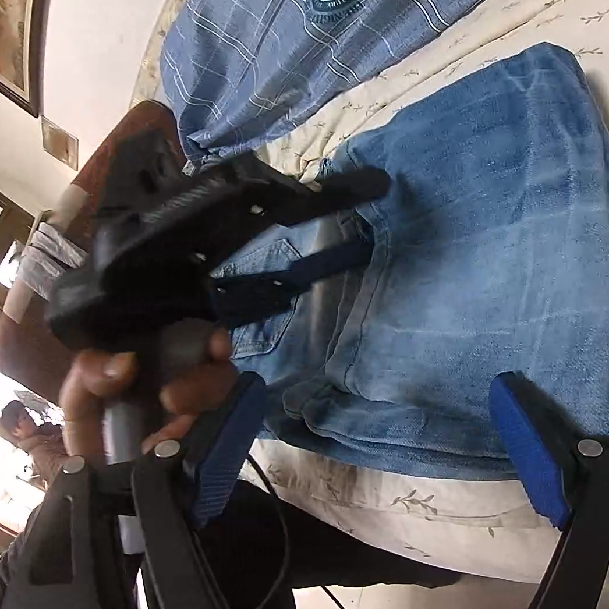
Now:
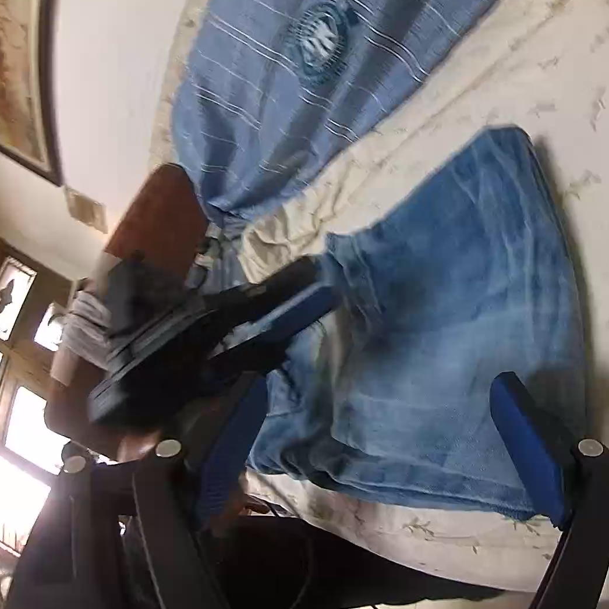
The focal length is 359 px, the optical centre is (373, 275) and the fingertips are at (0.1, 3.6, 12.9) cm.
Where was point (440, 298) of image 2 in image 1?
[468, 213]
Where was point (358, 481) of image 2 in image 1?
[348, 435]
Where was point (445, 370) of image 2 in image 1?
[475, 294]
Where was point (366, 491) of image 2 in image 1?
[357, 450]
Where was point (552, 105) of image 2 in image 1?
[598, 50]
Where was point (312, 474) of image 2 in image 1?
[281, 426]
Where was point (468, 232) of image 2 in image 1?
[506, 147]
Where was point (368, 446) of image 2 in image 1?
[374, 385]
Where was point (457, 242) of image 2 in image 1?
[490, 160]
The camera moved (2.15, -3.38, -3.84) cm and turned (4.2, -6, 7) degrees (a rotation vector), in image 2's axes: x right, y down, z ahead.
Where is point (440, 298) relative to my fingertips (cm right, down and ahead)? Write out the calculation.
In image 1: (468, 213)
Lens distortion: small
Corrected for the turn = (468, 213) rotated by (-4.2, 6, -7) degrees = (501, 225)
Parallax in y = 225 - 298 = -73 px
Pixels from centre = 225 - 275 = -50 px
Depth = (focal length · move down - pixels from centre · move ahead) / parallax = (359 · (-3.38) - (-50) · (-3.84)) / (-73) = (-1213.42 - 192) / (-73) = -1405.42 / (-73) = 19.3 cm
Right of the camera = (x - centre x) · depth / focal length = (440 - 373) · 19.3 / 359 = 3.6 cm
Down from the camera = (y - centre y) · depth / focal length = (298 - 275) · 19.3 / 359 = 1.2 cm
Offset = (right, down, depth) - fingertips = (3.6, 1.2, 19.3) - (0.1, 3.6, 12.9) = (3.5, -2.4, 6.4) cm
If I closed now, would that point be between the fingertips? no
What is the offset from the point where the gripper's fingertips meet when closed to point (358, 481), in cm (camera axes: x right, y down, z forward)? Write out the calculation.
In image 1: (348, 435)
Lens distortion: large, but it has little effect on this depth
Corrected for the turn = (348, 435) rotated by (-4.2, 6, -7) degrees = (407, 467)
Parallax in x = 407 - 358 = 49 px
Pixels from centre = 407 - 373 = 34 px
Depth = (focal length · move right - pixels from centre · move ahead) / parallax = (359 · 2.15 - 34 · (-3.84)) / 49 = (771.85 - (-130.56)) / 49 = 902.41 / 49 = 18.4 cm
Right of the camera ≈ -0.9 cm
Down from the camera ≈ 11.9 cm
Offset = (right, down, depth) - fingertips = (-0.9, 11.9, 18.4) - (0.1, 3.6, 12.9) = (-1.0, 8.3, 5.5) cm
If I closed now, would that point be between the fingertips? no
